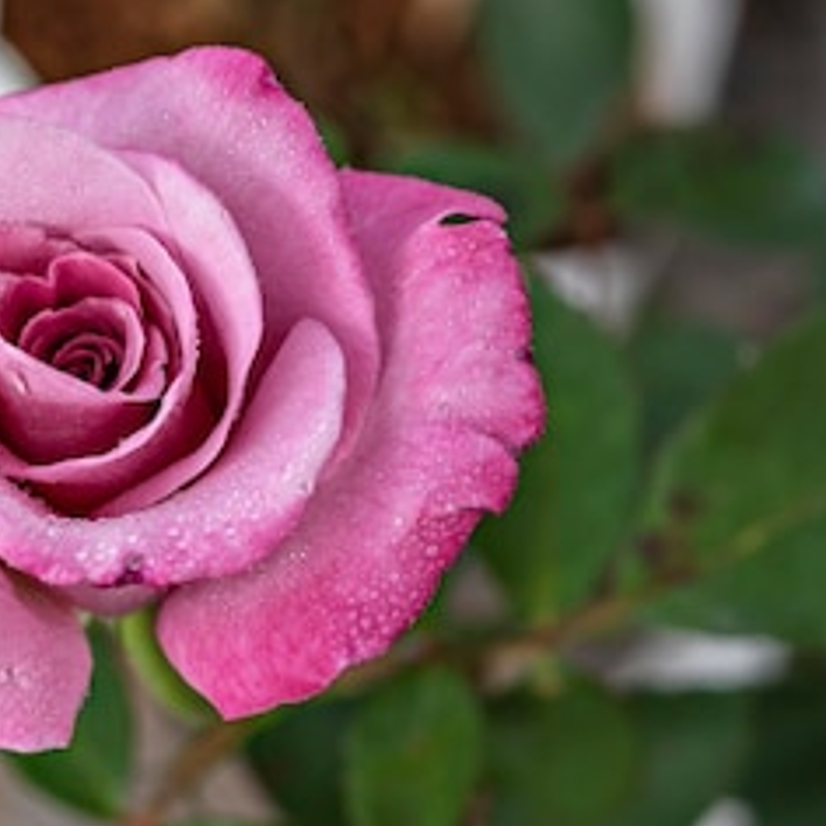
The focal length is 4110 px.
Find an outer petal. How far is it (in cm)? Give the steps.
Position in the image: (390, 463)
Opposite edges: (264, 708), (495, 211)
Apparent size = √((495 - 264)² + (708 - 211)²) = 548 px
Physical size ≈ 6.0 cm
Depth = focal length · physical size / apparent size = 4110 · 6.0 / 548 = 45.0 cm
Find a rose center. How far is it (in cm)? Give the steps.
Position in the image: (96, 344)
Opposite edges: (19, 330), (166, 358)
Apparent size = √((166 - 19)² + (358 - 330)²) = 150 px
Physical size ≈ 1.7 cm
Depth = focal length · physical size / apparent size = 4110 · 1.7 / 150 = 46.6 cm
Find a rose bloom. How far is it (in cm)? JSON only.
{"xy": [138, 393], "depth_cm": 45.0}
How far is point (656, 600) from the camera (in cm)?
56.7
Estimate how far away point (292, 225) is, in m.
0.455
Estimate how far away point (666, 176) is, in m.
0.729
